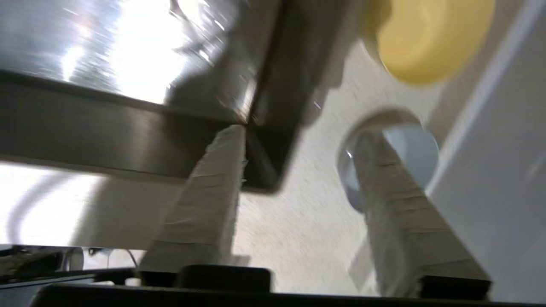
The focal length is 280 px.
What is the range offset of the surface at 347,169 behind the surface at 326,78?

2.0 inches

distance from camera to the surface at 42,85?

16.4 inches

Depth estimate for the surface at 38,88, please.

16.3 inches

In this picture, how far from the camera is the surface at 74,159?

11.6 inches

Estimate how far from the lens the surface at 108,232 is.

12.4 inches

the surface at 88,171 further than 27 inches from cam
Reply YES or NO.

NO

